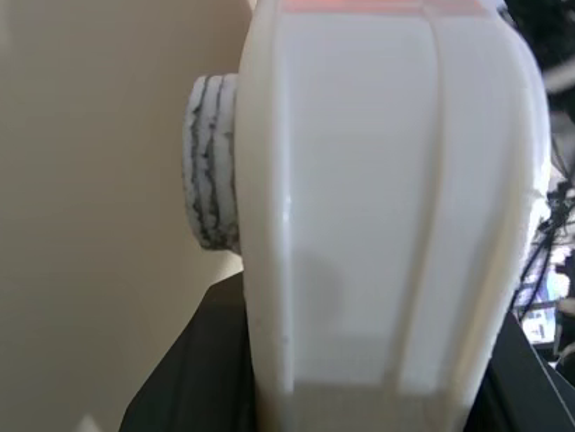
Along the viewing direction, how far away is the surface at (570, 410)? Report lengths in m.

Roughly 0.059 metres from the viewpoint.

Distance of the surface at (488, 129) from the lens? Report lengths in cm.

Around 5.3 centimetres.

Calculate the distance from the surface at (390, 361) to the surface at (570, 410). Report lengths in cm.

It's about 2.2 centimetres.

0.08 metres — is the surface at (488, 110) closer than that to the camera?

yep

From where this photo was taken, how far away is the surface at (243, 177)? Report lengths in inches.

I'd estimate 2.2 inches.

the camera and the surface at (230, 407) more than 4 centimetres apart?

yep

